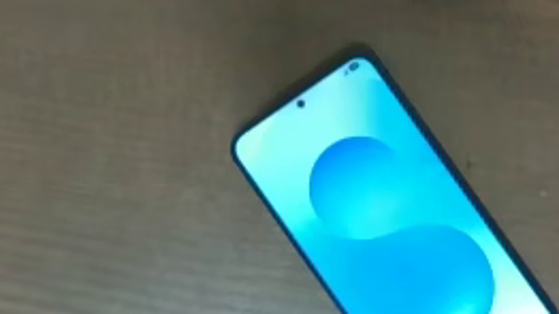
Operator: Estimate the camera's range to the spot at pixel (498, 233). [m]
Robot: approximately 0.295 metres
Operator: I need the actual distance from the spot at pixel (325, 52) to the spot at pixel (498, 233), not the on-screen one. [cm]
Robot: approximately 11.2 centimetres
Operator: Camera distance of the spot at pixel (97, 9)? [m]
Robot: approximately 0.321 metres
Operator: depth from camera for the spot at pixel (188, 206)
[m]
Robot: approximately 0.311 metres
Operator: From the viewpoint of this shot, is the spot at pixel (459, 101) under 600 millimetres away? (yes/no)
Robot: yes
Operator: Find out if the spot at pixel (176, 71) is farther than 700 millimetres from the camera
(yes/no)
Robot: no
